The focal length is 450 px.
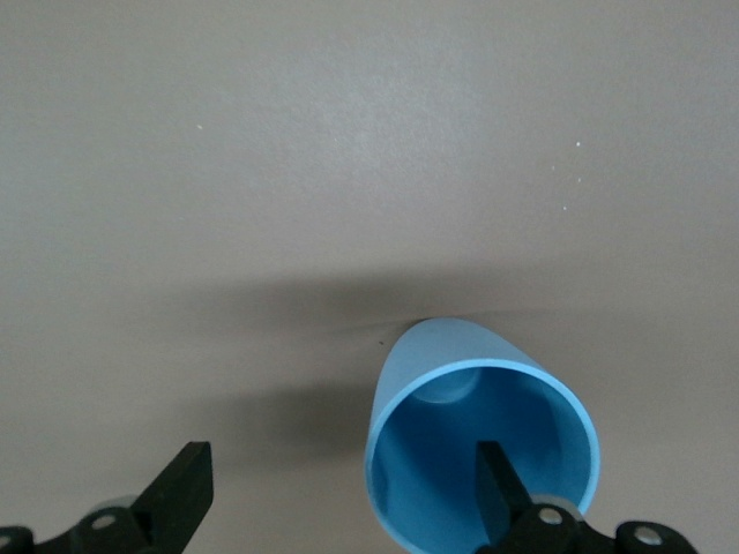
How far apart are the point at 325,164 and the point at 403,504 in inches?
6.26

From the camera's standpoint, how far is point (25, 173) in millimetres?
222

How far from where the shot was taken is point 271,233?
0.230 m

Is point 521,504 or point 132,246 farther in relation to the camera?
point 132,246

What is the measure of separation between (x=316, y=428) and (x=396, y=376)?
10.3 centimetres

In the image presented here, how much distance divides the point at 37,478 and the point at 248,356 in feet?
0.476

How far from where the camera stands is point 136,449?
9.92 inches

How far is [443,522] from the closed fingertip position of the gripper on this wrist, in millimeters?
55

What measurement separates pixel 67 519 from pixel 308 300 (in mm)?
196

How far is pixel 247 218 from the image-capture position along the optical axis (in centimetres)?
22.8

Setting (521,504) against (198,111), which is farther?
(198,111)

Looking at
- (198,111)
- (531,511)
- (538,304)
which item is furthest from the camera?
(538,304)

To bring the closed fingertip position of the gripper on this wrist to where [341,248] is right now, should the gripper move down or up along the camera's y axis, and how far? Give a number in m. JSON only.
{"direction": "up", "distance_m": 0.079}

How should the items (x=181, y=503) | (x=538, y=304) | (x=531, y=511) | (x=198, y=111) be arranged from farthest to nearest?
1. (x=538, y=304)
2. (x=198, y=111)
3. (x=181, y=503)
4. (x=531, y=511)

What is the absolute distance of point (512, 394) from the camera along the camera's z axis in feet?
0.715

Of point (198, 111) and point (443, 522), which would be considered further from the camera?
point (198, 111)

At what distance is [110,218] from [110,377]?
0.286 ft

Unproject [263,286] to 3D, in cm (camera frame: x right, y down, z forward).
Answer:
(-5.7, 0.3, 23.5)

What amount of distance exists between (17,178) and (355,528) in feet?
0.862

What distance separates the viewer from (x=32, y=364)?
0.792 ft

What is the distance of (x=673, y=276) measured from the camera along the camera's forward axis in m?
0.237

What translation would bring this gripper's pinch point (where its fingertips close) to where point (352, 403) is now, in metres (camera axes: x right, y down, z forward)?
(-0.001, 0.005, 0.084)

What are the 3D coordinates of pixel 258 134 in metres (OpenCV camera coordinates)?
(-0.057, -0.073, 0.220)

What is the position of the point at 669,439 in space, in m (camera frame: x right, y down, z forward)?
(0.171, 0.091, 0.256)

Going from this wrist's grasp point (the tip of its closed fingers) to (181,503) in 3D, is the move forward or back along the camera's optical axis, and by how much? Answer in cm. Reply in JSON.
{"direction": "back", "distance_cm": 3.7}

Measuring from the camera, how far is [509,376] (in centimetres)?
22.1

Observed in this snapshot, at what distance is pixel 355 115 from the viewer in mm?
219
